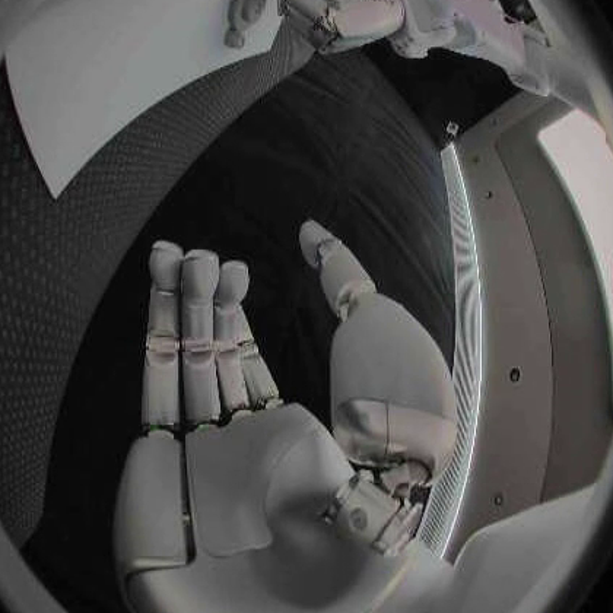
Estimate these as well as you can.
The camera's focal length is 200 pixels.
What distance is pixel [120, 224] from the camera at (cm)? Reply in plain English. The camera depth at pixel [120, 224] is 16.0 centimetres.
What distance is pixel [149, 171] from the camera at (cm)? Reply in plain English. The camera depth at pixel [149, 171] is 16.8 centimetres.
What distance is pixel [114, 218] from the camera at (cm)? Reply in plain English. The camera depth at pixel [114, 218] is 14.4 centimetres.
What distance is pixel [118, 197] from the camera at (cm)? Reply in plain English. The camera depth at pixel [118, 197] is 13.6 centimetres.
